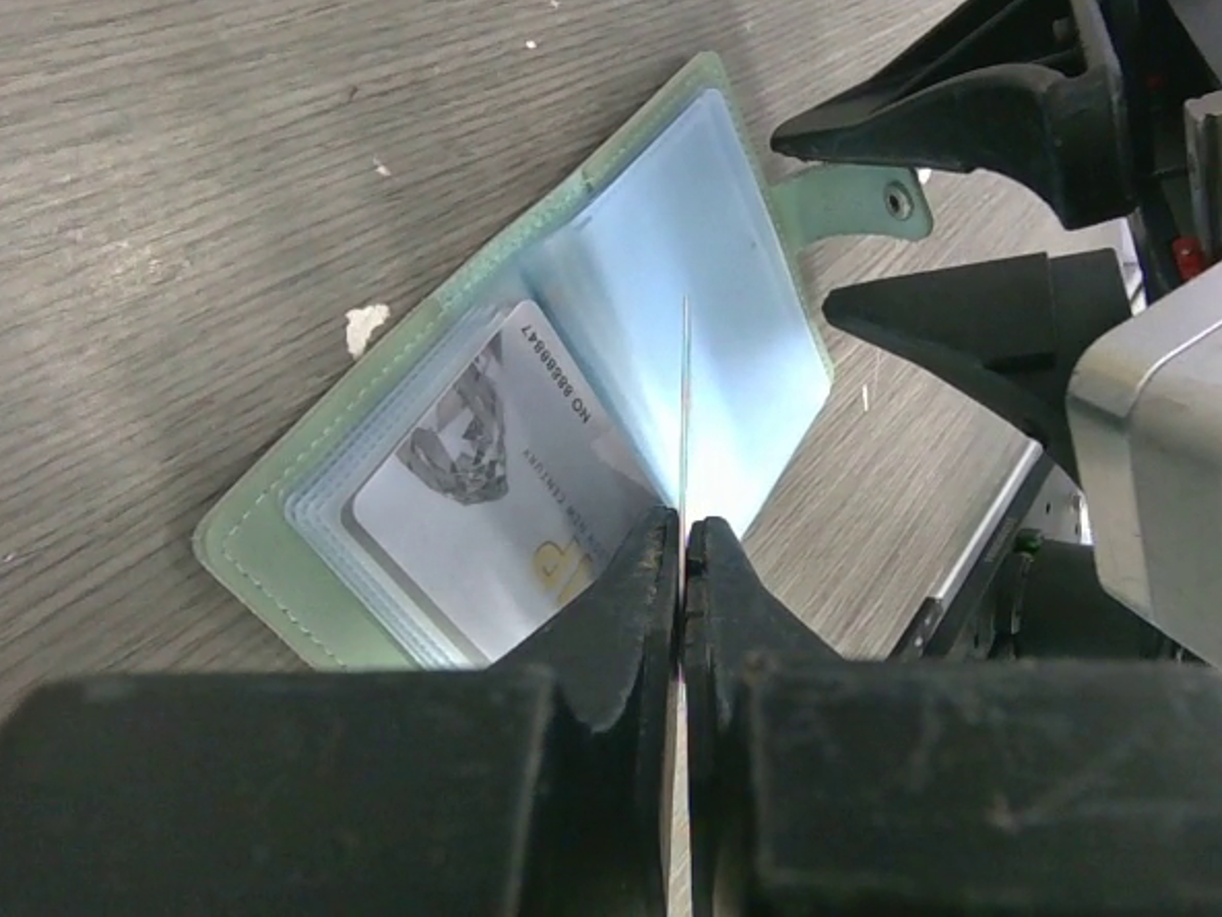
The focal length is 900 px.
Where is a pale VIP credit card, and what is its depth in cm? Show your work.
Position in the image: (508, 494)
Edge pixels: (418, 587), (596, 400)
Apparent size = sqrt((596 - 418)**2 + (587 - 400)**2) = 258 px
Real size ~ 5.1 cm
Distance from the camera = focal length * real size / apparent size = 900 * 5.1 / 258 = 17.8 cm
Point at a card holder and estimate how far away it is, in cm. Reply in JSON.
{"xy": [665, 230], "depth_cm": 19.8}
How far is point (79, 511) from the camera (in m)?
0.120
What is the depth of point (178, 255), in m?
0.127
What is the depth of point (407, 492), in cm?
14.9
